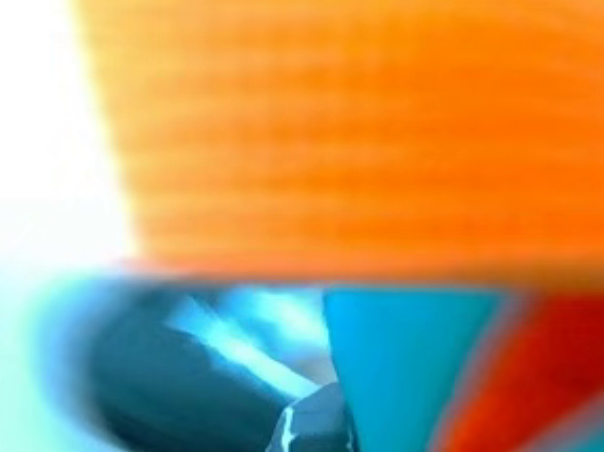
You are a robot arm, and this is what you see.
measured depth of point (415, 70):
0.07 meters
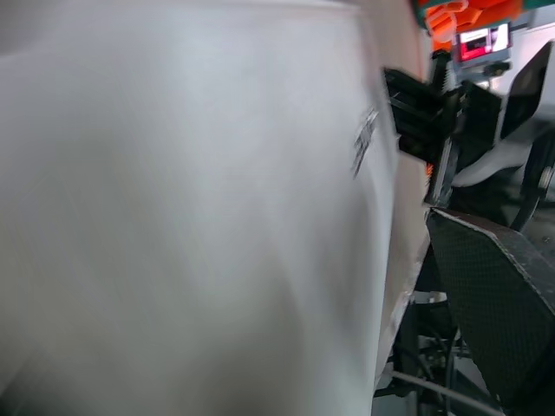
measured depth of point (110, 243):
0.09 meters
